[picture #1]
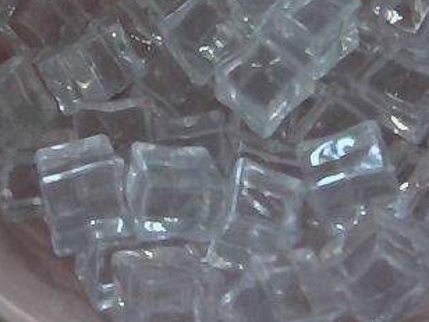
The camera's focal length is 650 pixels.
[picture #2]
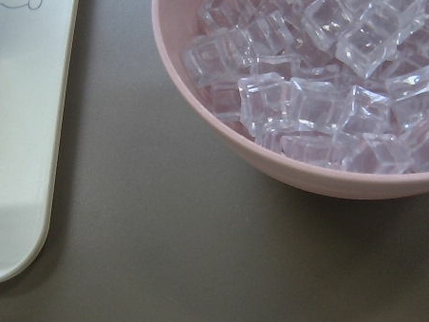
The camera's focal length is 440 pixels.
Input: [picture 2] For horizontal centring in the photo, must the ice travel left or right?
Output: left
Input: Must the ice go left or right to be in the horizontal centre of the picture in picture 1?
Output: right
